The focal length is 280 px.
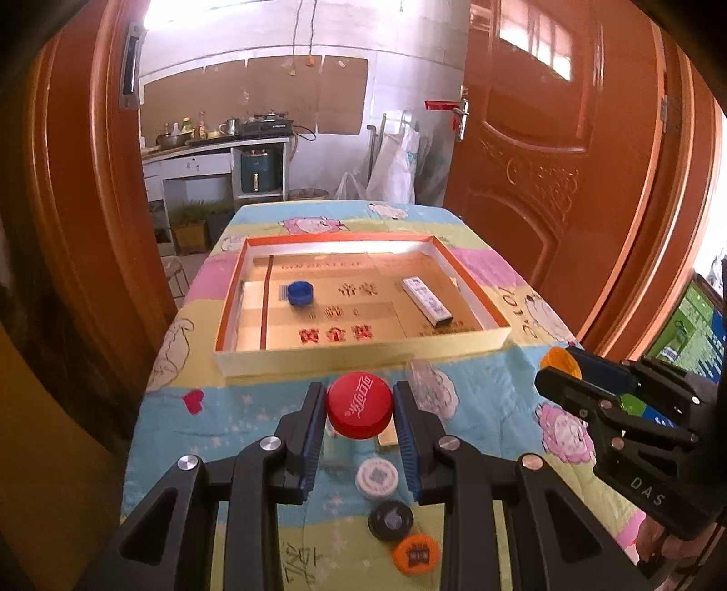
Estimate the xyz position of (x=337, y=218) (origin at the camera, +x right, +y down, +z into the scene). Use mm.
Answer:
(-49, -205, 550)

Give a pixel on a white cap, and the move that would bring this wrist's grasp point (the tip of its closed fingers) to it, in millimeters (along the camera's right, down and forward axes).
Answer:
(376,478), offset (11, 76, 40)

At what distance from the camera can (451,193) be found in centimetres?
105.9

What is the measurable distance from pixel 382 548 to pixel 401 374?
0.156 metres

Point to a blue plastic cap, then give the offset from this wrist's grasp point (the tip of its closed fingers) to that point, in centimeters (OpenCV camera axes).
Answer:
(300,292), offset (-6.9, -6.3, 18.1)

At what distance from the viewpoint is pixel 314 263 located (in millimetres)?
389

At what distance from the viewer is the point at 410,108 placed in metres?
1.715

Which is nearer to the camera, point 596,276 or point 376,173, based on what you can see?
point 596,276

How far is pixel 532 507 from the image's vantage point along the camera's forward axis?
0.048 m

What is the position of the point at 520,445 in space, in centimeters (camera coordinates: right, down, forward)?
(14.2, 11.4, 20.0)

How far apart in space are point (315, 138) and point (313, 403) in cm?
212.8

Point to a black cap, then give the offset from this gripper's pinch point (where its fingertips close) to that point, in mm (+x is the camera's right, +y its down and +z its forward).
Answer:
(390, 521), offset (19, 98, 16)

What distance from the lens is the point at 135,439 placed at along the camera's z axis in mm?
163

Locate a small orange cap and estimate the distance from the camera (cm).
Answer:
(416, 554), 12.7 cm

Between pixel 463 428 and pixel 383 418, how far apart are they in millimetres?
140

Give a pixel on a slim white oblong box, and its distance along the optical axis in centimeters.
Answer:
(426, 302), 32.1 centimeters

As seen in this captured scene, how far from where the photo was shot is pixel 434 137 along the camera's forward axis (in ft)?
4.915

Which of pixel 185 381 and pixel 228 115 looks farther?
pixel 228 115

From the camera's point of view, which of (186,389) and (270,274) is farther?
(270,274)

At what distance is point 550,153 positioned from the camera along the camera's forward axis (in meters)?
0.526

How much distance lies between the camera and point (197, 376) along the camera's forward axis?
0.741 feet

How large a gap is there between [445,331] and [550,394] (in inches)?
7.17
